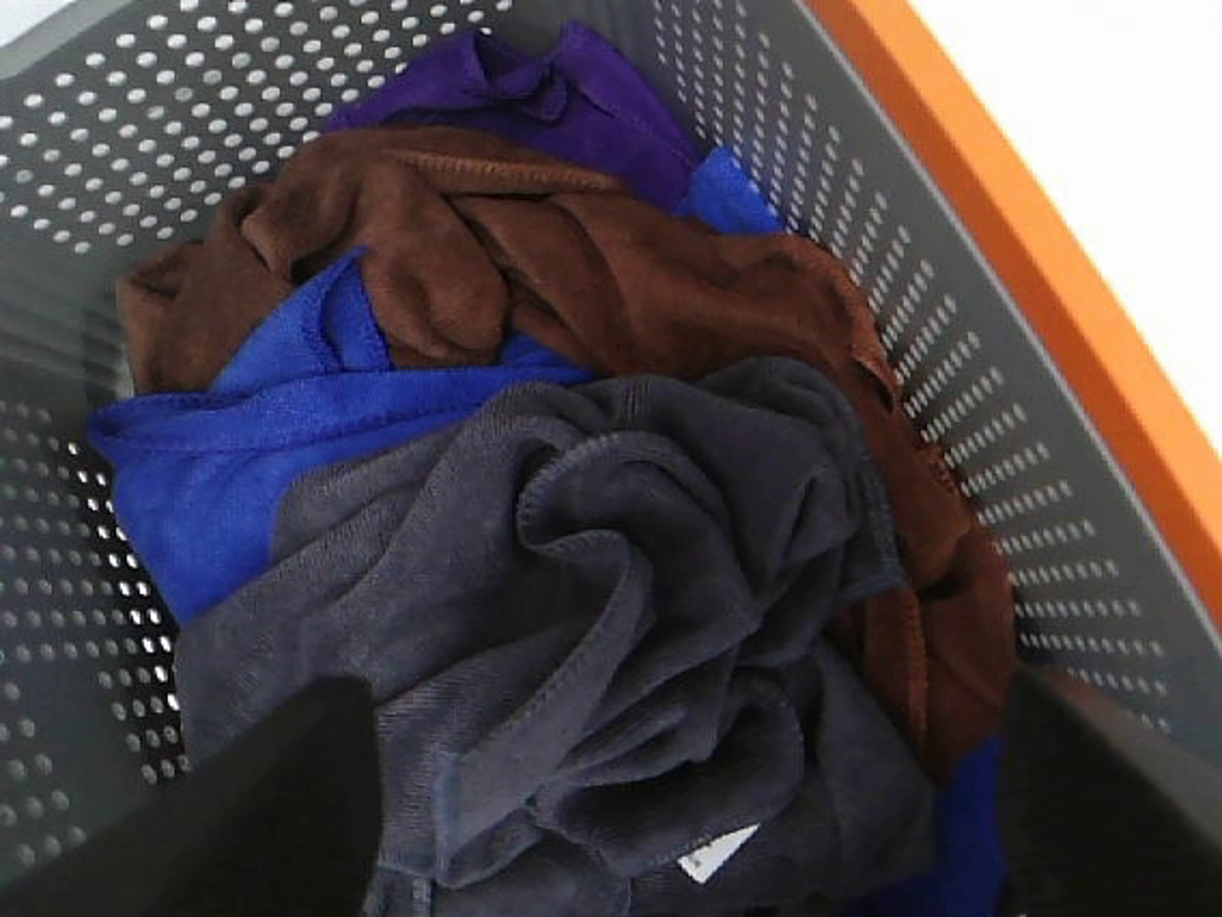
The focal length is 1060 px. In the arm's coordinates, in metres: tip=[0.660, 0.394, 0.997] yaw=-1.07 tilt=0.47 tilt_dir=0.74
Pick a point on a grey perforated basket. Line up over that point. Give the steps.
Grey perforated basket: at (904, 283)
Where the gripper would land: (746, 644)
Gap right in the image ≈ 0.042 m
Gap up in the image ≈ 0.095 m
Image right, in the arm's axes = (cos(yaw), sin(yaw)) = (cos(-1.07), sin(-1.07)) = (0.480, -0.877)
Image up, in the arm's axes = (-sin(yaw), cos(yaw)) = (0.877, 0.480)
Move = gap right · image right + gap up · image up = 0.042 · (0.480, -0.877) + 0.095 · (0.877, 0.480) = (0.103, 0.009) m
Target = tip + move = (0.660, 0.394) + (0.103, 0.009) = (0.763, 0.403) m
Length of the move = √(0.103² + 0.009²) = 0.103 m
Lined up to begin with (within 0.02 m)? 0.103 ≥ 0.02, so no
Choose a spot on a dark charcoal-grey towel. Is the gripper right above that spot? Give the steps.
Dark charcoal-grey towel: at (627, 625)
Where the gripper would land: (746, 644)
Gap right in the image ≈ -0.029 m
Gap up in the image ≈ 0.006 m
Image right, in the arm's axes = (cos(yaw), sin(yaw)) = (cos(-1.07), sin(-1.07)) = (0.480, -0.877)
Image up, in the arm's axes = (-sin(yaw), cos(yaw)) = (0.877, 0.480)
Move = gap right · image right + gap up · image up = -0.029 · (0.480, -0.877) + 0.006 · (0.877, 0.480) = (-0.009, 0.028) m
Target = tip + move = (0.660, 0.394) + (-0.009, 0.028) = (0.651, 0.422) m
Length of the move = √((-0.009)² + 0.028²) = 0.029 m
Lined up (within 0.02 m)? 0.029 ≥ 0.02, so no
